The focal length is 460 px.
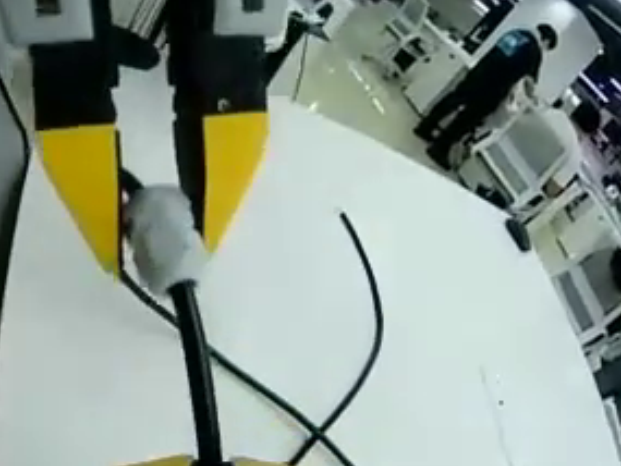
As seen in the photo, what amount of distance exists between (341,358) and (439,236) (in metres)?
0.40

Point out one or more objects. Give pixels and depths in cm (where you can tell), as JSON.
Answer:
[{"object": "gland", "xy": [157, 238], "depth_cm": 11.5}, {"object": "cable", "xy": [208, 451]}]

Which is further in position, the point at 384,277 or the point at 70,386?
the point at 384,277

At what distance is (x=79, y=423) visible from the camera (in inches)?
9.47

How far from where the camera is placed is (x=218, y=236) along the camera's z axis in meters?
0.14

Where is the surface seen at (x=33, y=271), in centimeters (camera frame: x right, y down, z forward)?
(-19.5, 2.6, 28.3)

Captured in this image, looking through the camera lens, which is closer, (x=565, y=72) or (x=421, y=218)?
(x=421, y=218)

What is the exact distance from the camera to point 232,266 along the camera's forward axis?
414mm

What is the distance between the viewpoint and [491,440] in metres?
0.51

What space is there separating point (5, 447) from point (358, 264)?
42.6 centimetres

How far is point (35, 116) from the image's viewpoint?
0.10 meters

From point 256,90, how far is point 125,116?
0.39 metres

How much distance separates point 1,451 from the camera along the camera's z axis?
0.644 ft

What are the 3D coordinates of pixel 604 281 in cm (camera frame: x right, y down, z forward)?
(170.7, 24.5, 222.4)

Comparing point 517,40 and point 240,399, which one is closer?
point 240,399

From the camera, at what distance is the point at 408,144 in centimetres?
379.8

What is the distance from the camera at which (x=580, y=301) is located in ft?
7.61

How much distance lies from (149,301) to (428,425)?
0.32 meters
